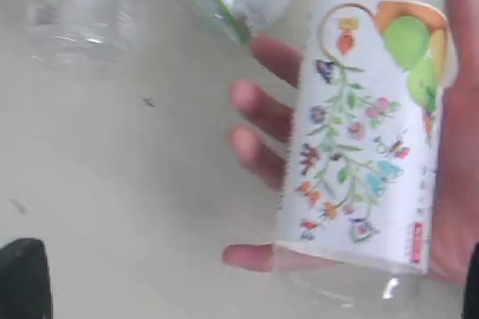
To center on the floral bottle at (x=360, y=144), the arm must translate right.
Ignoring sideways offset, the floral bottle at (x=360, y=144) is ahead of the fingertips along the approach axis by 9 cm.
